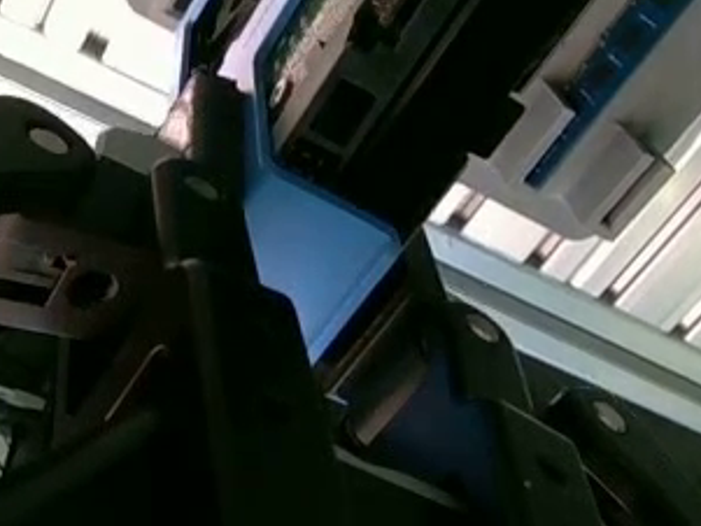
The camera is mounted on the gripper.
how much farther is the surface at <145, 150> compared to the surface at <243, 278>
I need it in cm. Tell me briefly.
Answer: By about 2.7 cm.
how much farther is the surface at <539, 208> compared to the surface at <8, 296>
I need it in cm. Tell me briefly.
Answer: By about 26.9 cm.
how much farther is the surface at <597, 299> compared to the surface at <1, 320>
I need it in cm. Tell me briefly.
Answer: By about 30.4 cm.
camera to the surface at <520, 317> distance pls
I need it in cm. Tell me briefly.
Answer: It's about 40.6 cm away.
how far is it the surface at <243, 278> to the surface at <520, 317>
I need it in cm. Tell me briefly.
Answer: Approximately 32.1 cm.
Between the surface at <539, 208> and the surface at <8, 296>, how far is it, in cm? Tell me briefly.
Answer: Estimated: 29.2 cm.
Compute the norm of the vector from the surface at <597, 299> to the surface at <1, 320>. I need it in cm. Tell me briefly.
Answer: 33.6 cm
